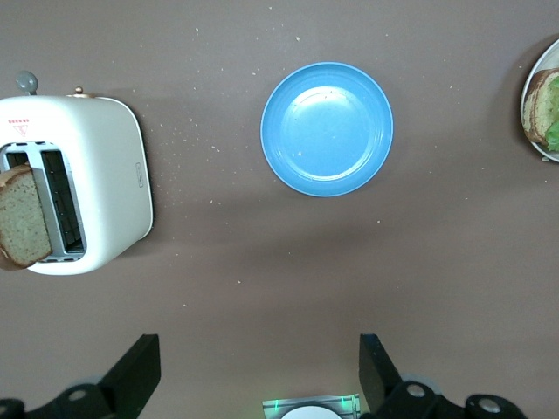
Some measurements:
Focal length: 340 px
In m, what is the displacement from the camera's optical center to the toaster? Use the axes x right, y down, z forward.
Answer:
-0.236, -0.085, 0.390
